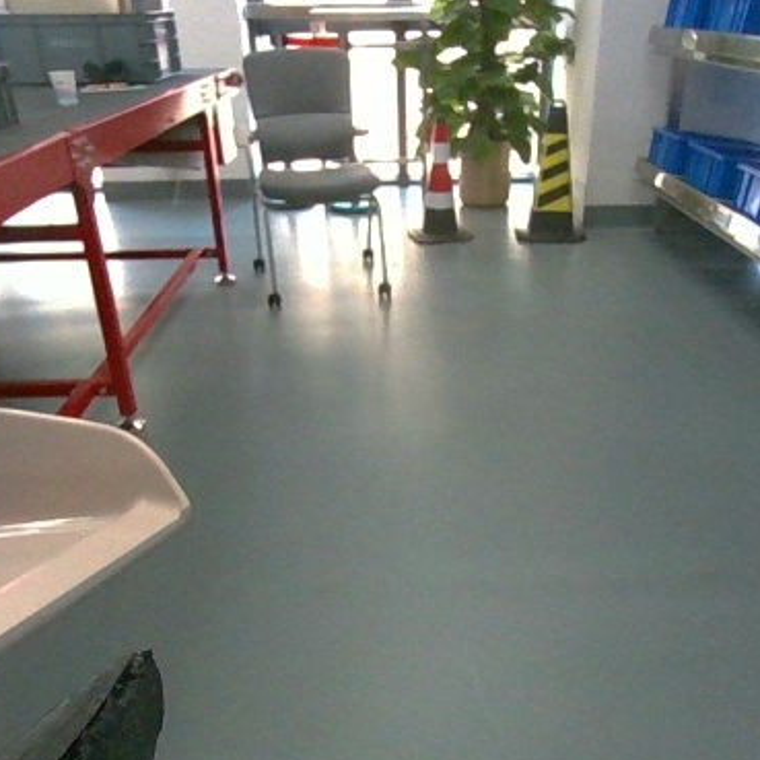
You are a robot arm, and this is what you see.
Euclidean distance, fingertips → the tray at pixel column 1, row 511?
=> Close to 25.6 centimeters.
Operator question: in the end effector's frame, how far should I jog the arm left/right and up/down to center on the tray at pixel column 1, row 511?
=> The gripper should go 16.4 centimeters left and 8.6 centimeters down.
